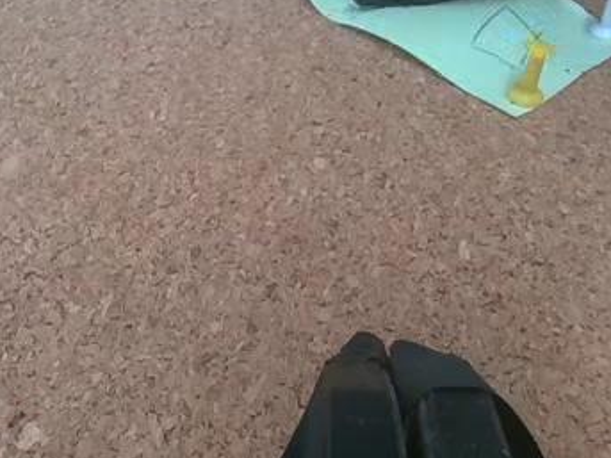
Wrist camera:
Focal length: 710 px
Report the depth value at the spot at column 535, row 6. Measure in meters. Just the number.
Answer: 0.186
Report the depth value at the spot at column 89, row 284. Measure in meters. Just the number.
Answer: 0.123
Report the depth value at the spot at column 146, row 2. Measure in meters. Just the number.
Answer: 0.197
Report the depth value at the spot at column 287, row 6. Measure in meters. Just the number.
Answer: 0.193
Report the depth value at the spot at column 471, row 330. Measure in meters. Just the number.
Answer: 0.112
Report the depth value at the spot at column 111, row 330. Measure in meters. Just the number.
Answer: 0.115
